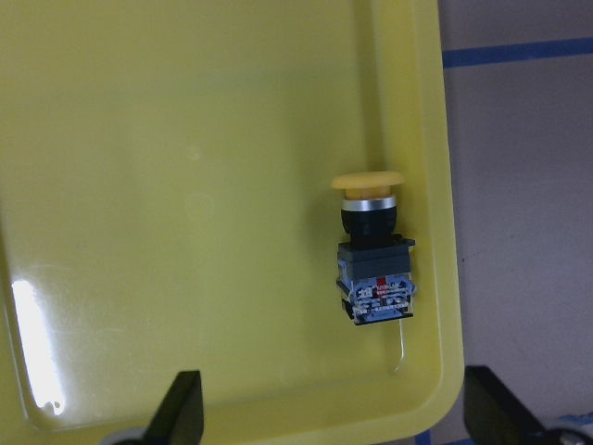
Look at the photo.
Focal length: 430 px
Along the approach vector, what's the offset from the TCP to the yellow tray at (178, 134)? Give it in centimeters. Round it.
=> 8 centimetres
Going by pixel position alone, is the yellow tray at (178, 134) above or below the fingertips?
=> above
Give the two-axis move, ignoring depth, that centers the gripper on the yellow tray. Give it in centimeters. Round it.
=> 8 centimetres to the left; 10 centimetres up
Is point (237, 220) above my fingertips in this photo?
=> yes
